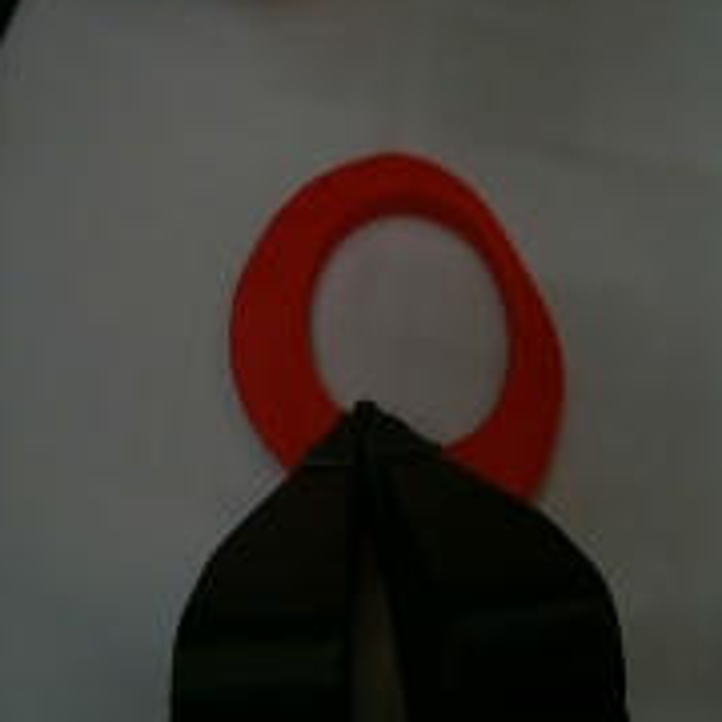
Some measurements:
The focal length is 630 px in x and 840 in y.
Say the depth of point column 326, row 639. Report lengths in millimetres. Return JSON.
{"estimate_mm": 72}
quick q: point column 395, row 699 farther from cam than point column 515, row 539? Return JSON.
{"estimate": true}
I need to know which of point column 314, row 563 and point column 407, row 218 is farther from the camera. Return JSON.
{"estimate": "point column 407, row 218"}
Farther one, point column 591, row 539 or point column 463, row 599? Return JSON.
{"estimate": "point column 591, row 539"}
